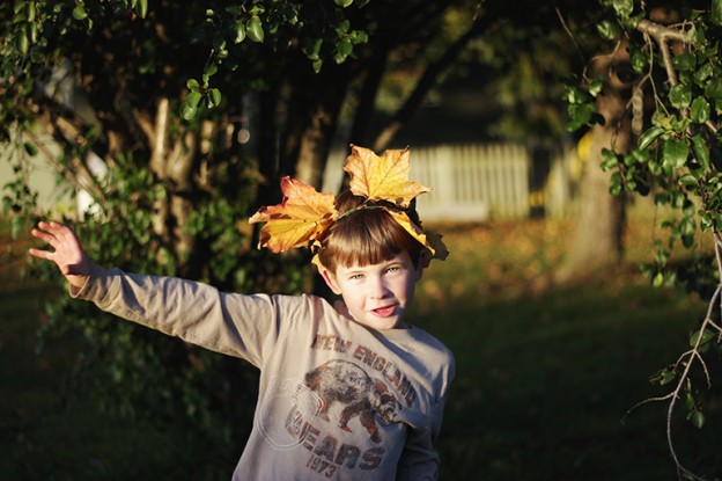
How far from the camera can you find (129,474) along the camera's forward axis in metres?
5.12

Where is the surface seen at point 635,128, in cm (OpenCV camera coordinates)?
(117, -48, 445)

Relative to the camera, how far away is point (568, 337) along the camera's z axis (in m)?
9.27

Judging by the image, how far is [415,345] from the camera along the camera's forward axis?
9.93 feet

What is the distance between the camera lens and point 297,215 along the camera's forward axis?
9.93 ft

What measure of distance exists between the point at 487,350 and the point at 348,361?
20.3ft

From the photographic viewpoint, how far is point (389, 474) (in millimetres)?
2941

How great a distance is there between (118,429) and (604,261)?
7.52m

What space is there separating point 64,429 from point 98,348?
1.88 metres

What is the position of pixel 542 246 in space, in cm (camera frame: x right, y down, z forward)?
(277, 9, 1603)

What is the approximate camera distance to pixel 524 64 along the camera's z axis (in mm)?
12812

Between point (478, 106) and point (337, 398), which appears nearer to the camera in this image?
point (337, 398)

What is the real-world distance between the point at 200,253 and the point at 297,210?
1742mm

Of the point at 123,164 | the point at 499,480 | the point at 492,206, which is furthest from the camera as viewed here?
the point at 492,206

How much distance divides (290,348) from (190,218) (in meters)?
1.65

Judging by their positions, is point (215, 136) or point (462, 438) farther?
point (462, 438)

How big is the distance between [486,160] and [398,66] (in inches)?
573

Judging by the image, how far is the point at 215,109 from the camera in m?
4.39

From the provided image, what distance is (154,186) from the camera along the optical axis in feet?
14.4

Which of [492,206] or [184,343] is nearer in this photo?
[184,343]

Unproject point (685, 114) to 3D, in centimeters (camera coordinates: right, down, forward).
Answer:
(93, -36, 301)

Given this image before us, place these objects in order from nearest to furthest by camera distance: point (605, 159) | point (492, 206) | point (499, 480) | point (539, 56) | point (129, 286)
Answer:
point (129, 286) → point (605, 159) → point (499, 480) → point (539, 56) → point (492, 206)

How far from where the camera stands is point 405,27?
16.9ft
